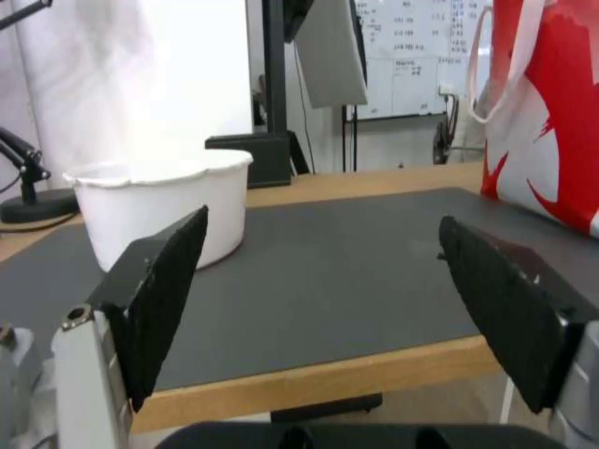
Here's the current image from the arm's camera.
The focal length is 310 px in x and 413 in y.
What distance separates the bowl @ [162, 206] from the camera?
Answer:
33.0 cm
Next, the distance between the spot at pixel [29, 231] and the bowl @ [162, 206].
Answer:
39.3 cm
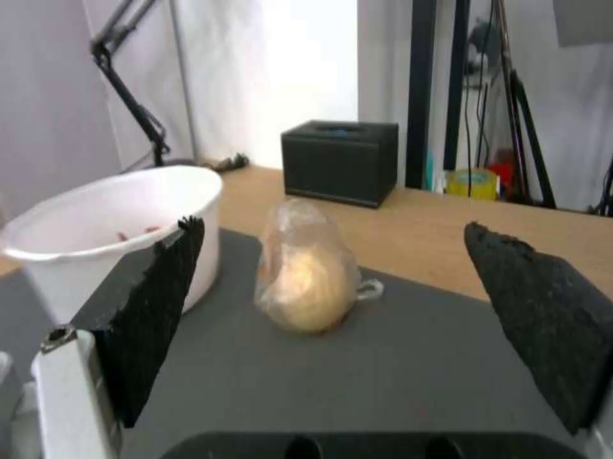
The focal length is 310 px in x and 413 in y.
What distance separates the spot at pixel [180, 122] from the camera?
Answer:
91.2 cm
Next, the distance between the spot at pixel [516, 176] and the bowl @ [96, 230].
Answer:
265.5 cm
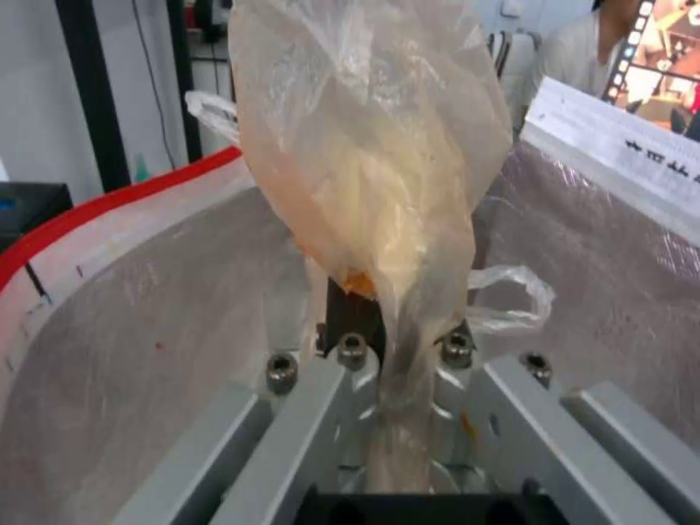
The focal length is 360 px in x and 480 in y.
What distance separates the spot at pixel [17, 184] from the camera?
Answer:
58.7 cm
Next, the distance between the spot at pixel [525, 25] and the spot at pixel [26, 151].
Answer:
286.3 cm
